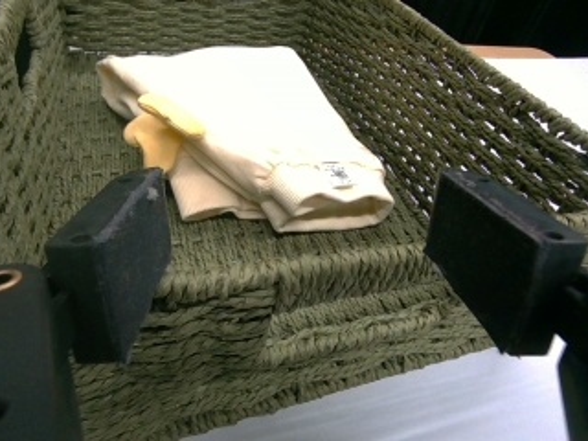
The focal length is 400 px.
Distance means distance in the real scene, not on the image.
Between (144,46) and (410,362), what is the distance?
382 millimetres

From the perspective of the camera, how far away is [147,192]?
0.300 ft

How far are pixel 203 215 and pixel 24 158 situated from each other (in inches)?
4.06

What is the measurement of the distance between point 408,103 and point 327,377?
0.689 feet

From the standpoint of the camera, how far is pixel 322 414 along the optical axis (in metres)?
0.192

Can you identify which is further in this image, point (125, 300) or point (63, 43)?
point (63, 43)

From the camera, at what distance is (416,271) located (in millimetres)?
128

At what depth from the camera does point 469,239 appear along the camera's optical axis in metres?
0.095

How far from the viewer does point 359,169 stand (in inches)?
10.59

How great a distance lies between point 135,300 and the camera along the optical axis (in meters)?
0.082

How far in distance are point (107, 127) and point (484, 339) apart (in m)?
0.306

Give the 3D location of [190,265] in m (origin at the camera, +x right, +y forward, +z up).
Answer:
(-0.062, 0.235, -0.027)

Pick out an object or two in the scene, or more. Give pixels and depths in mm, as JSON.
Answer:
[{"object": "cloth", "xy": [258, 120], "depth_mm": 283}]

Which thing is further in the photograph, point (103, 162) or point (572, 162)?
point (103, 162)

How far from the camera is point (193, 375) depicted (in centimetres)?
13.8

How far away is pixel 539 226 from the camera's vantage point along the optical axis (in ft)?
0.261

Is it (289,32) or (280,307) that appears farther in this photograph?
(289,32)

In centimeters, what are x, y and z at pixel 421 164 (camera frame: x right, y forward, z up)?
(9.4, 29.9, 4.1)
